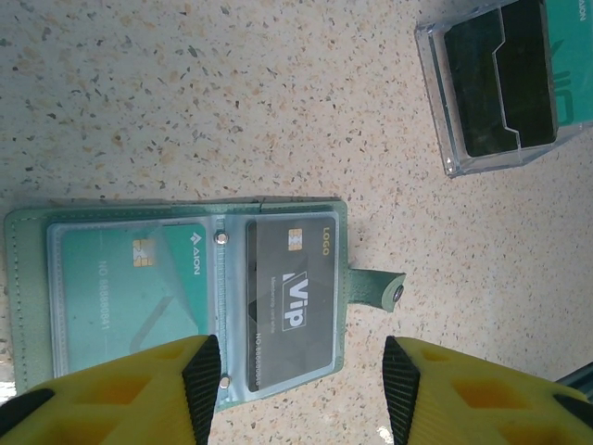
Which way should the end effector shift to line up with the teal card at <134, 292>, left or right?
left

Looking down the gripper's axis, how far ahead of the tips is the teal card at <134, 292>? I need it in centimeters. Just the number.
4.7

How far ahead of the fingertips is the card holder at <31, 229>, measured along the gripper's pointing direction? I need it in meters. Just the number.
0.047

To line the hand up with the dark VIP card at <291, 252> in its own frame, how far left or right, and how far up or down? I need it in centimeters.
0.6 left; 2.5 down

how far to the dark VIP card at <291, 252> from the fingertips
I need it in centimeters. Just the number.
9.3

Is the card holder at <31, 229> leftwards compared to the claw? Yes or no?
yes

